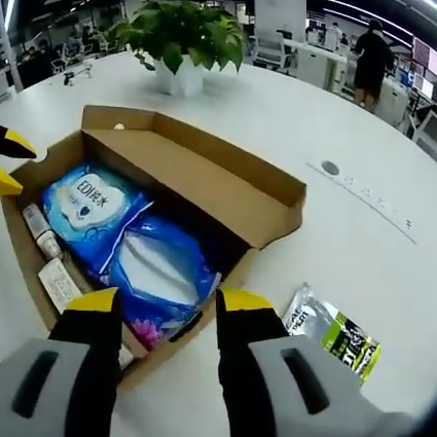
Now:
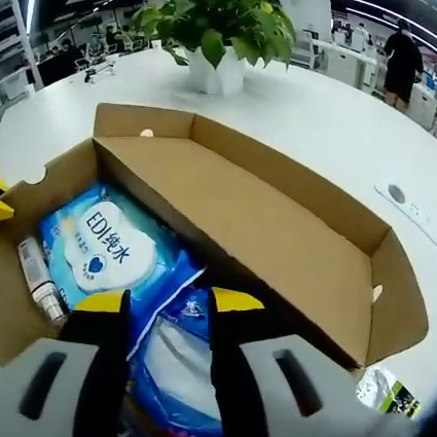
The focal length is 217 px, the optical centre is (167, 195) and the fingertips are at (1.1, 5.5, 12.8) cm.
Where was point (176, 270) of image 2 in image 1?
[136, 203]
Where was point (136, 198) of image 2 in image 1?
[112, 169]
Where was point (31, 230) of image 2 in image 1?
[33, 199]
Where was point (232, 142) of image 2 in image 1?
[182, 132]
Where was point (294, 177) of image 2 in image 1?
[227, 154]
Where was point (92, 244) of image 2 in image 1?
[81, 199]
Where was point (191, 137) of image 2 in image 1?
[152, 129]
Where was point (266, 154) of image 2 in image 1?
[207, 139]
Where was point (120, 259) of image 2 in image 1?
[102, 205]
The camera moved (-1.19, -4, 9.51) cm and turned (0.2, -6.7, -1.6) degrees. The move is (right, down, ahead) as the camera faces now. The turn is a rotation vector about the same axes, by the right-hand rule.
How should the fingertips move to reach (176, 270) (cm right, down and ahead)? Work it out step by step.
In image 1: (136, 203)
Lens distortion: small
With the camera's turn undone = (136, 203) rotated by (-0.2, 6.7, 1.6) degrees = (161, 203)
Shift in y = 203 − 270 = -67 px
Pixels from centre = 203 − 195 = 8 px
Depth = (focal length × move down − pixels from centre × move ahead) / shift = (217 × (-4) − 8 × 9.51) / (-67) = (-868 − 76.08) / (-67) = -944.08 / (-67) = 14.1 cm
Right of the camera ≈ 0.6 cm
Down from the camera ≈ 5.1 cm
From the fingertips = (right, down, depth) − fingertips = (0.6, 5.1, 14.1) − (1.1, 5.5, 12.8) = (-0.5, -0.4, 1.3) cm
Between the fingers? maybe
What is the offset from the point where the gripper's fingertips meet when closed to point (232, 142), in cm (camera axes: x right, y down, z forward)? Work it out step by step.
In image 1: (182, 132)
Lens distortion: too large to triangulate
Estimated depth ≈ 26.1 cm
Right of the camera ≈ 8.3 cm
Down from the camera ≈ -6.8 cm
From the fingertips = (right, down, depth) − fingertips = (8.3, -6.8, 26.1) − (1.1, 5.5, 12.8) = (7.2, -12.3, 13.3) cm
Between the fingers? no
